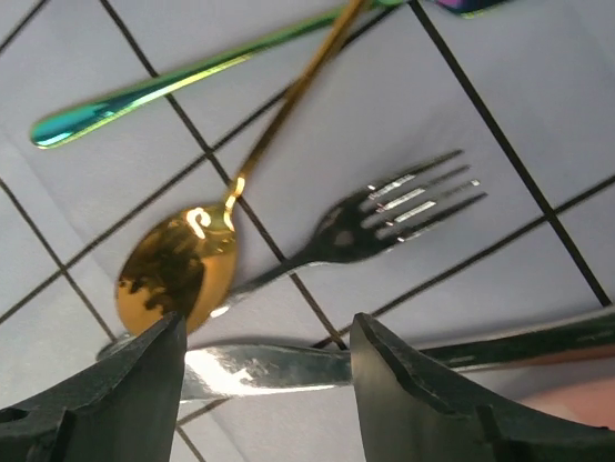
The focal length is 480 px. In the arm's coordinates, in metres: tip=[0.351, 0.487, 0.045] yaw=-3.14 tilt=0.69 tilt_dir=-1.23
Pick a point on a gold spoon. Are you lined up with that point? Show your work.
Gold spoon: at (178, 267)
Where the gripper would land, going straight down: (290, 291)
Error right in the image ≈ -0.037 m
Error up in the image ≈ 0.011 m
Image right, in the arm's axes = (cos(yaw), sin(yaw)) = (cos(-3.14), sin(-3.14)) = (-1.000, -0.002)
Image up, in the arm's axes = (-sin(yaw), cos(yaw)) = (0.002, -1.000)
Move = error right × image right + error up × image up = -0.037 × (-1.000, -0.002) + 0.011 × (0.002, -1.000) = (0.037, -0.011) m
Target = tip + move = (0.351, 0.487) + (0.037, -0.011) = (0.388, 0.476) m
Length of the move = √(0.037² + (-0.011)²) = 0.039 m
Lined up (within 0.02 m)? 0.039 ≥ 0.02, so no
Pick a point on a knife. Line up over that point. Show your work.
Knife: at (276, 370)
Where the gripper would land, going straight down: (290, 291)
Error right in the image ≈ -0.005 m
Error up in the image ≈ -0.032 m
Image right, in the arm's axes = (cos(yaw), sin(yaw)) = (cos(-3.14), sin(-3.14)) = (-1.000, -0.002)
Image up, in the arm's axes = (-sin(yaw), cos(yaw)) = (0.002, -1.000)
Move = error right × image right + error up × image up = -0.005 × (-1.000, -0.002) + (-0.032) × (0.002, -1.000) = (0.005, 0.032) m
Target = tip + move = (0.351, 0.487) + (0.005, 0.032) = (0.356, 0.519) m
Length of the move = √(0.005² + 0.032²) = 0.032 m
Already lined up (within 0.02 m)? 0.032 ≥ 0.02, so no
